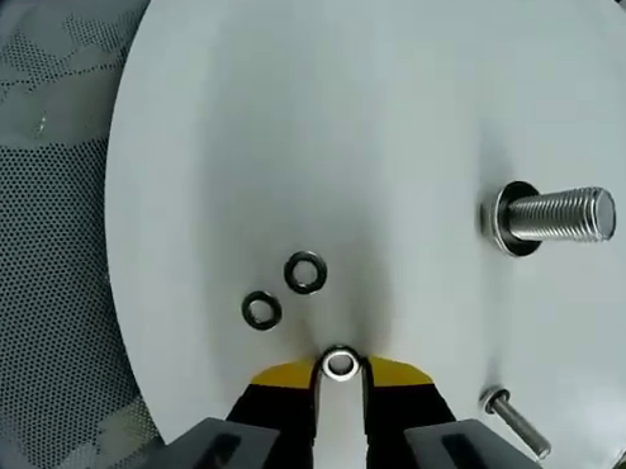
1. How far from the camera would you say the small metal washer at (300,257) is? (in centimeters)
11.9 cm
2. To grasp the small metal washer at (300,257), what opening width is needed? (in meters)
0.019 m
